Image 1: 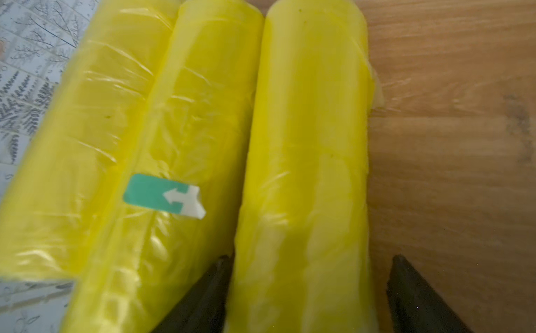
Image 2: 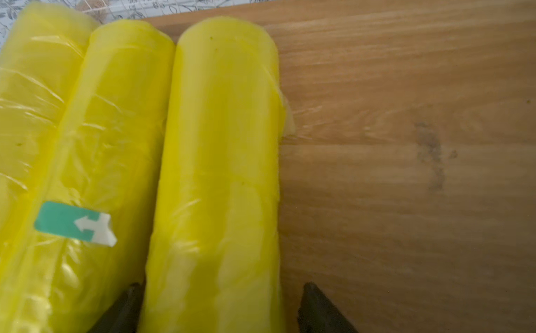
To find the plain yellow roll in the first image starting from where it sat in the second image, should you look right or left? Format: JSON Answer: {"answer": "right"}
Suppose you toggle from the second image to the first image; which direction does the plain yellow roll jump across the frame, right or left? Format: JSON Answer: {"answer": "right"}
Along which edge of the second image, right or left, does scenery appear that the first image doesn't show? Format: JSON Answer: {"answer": "right"}
